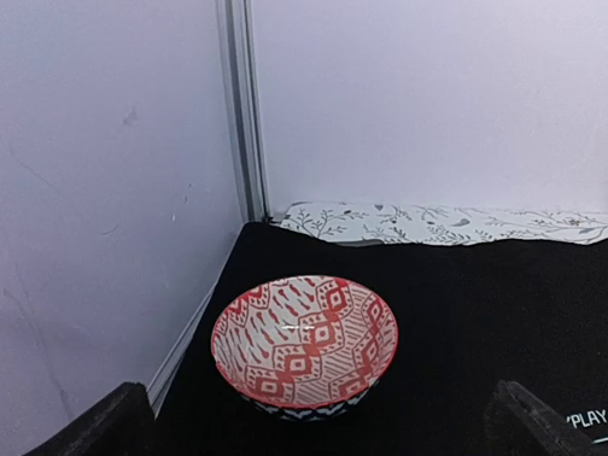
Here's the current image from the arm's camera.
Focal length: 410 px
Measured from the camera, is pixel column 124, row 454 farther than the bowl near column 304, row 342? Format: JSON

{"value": false}

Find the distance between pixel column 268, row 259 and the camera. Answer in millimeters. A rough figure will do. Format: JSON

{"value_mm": 386}

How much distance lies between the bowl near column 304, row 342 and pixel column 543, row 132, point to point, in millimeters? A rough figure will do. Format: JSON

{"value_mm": 364}

